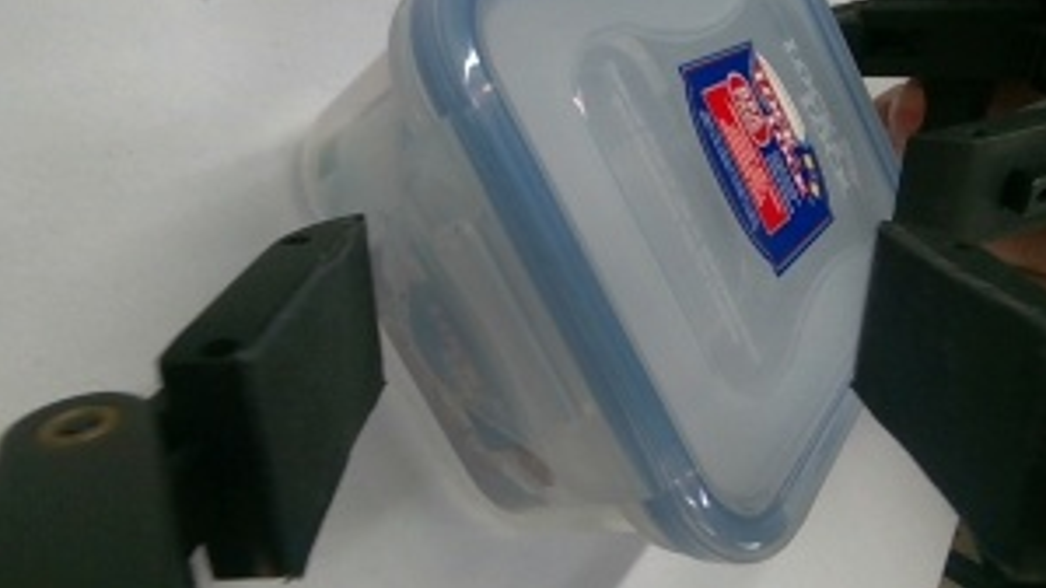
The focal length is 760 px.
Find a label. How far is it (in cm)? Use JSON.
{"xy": [746, 124], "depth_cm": 12.7}
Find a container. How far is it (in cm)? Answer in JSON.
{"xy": [610, 159], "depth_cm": 10.0}
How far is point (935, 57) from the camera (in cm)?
20.4
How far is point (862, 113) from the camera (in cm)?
17.0
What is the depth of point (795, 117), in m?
0.142
